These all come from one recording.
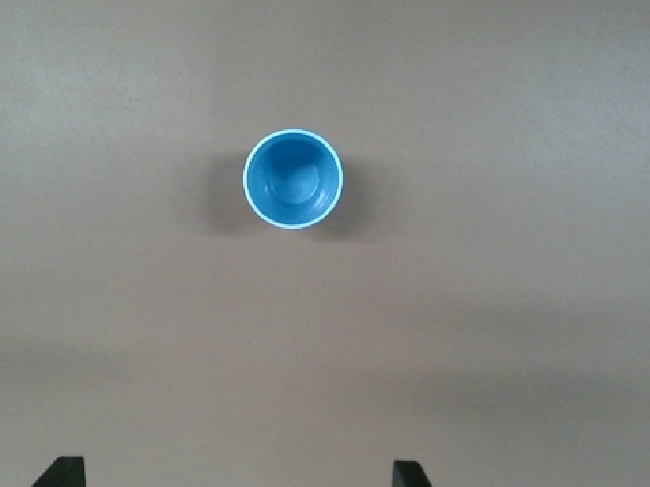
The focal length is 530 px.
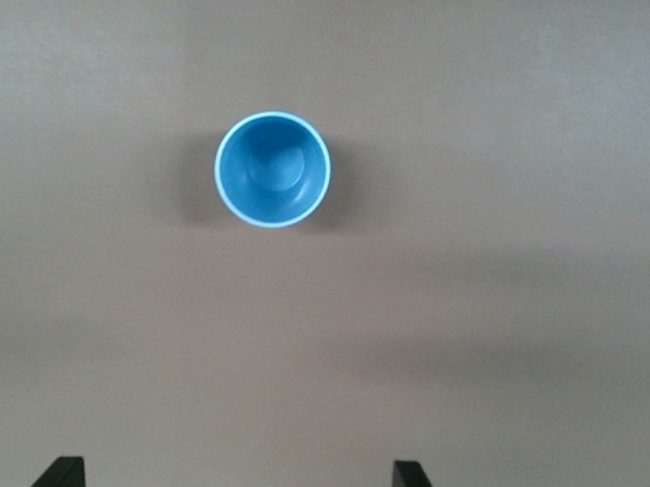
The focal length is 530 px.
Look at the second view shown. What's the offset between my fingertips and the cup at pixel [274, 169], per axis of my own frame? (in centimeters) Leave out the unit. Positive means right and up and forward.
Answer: [1.0, 12.0, 30.8]
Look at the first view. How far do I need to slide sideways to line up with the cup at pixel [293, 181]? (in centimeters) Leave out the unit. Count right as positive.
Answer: 2.9
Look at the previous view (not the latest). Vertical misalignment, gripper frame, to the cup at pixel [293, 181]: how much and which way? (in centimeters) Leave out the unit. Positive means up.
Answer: 11.4
